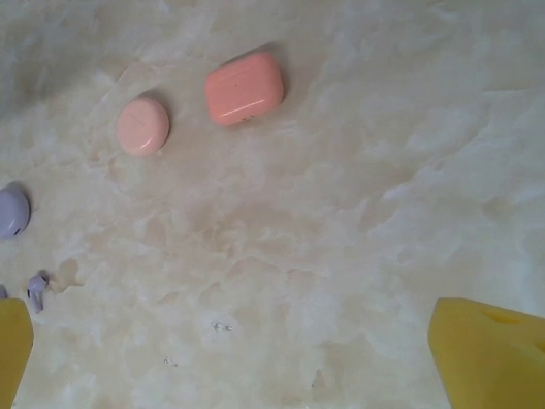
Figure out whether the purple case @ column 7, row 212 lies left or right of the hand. left
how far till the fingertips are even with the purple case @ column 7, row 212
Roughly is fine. 0.26 metres
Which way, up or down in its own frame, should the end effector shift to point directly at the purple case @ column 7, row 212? down
